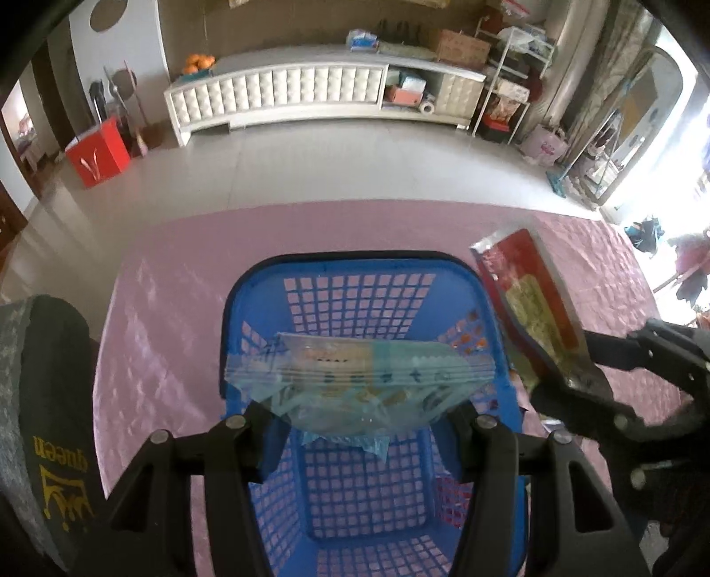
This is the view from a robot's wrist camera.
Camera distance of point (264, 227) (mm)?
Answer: 341 millimetres
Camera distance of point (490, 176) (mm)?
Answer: 1198 millimetres
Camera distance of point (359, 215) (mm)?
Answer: 364 millimetres
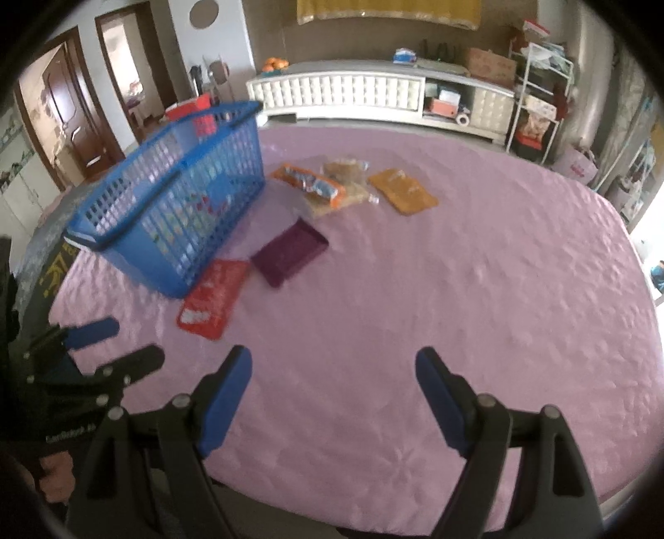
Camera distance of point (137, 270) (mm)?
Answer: 186 millimetres
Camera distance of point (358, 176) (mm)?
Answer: 307 millimetres
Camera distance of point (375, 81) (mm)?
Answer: 1131 millimetres
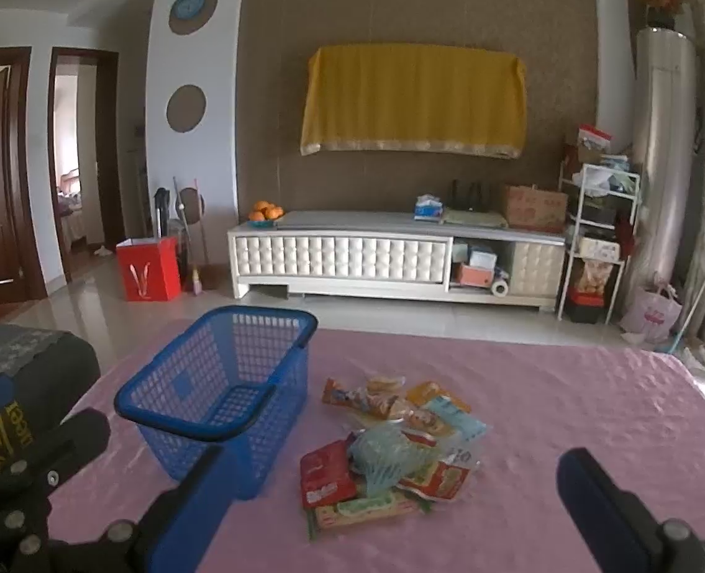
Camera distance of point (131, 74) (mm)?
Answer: 2721 millimetres
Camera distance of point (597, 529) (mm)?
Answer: 67 millimetres
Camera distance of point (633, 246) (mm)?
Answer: 1497 millimetres
